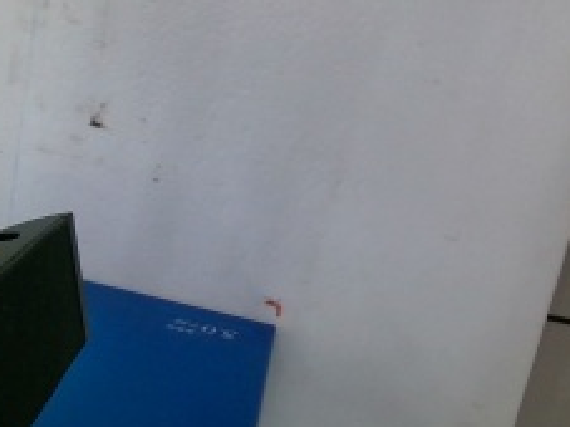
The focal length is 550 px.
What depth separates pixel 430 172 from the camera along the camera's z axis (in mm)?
282

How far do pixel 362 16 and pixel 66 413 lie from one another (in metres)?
0.219

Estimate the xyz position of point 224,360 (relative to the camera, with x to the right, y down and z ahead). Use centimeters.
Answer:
(-2.7, 6.6, 24.4)

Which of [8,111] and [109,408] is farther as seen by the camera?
[8,111]

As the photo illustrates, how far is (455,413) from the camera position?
11.76 inches

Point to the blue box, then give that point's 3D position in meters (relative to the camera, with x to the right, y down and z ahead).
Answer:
(139, 398), at (-0.053, 0.068, 0.200)

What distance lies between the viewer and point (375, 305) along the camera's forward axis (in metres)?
0.293

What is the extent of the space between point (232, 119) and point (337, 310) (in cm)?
11.6

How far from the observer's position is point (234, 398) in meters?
0.214

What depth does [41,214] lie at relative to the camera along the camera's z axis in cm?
29.5

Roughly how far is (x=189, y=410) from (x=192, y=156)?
135 millimetres

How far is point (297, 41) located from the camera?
0.276 m

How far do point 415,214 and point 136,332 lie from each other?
151 millimetres

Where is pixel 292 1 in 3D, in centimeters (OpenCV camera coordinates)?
(0.4, -10.6, 27.3)

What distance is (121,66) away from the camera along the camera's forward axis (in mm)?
282

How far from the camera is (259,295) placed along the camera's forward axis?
29.5 centimetres

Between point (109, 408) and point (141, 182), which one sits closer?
point (109, 408)
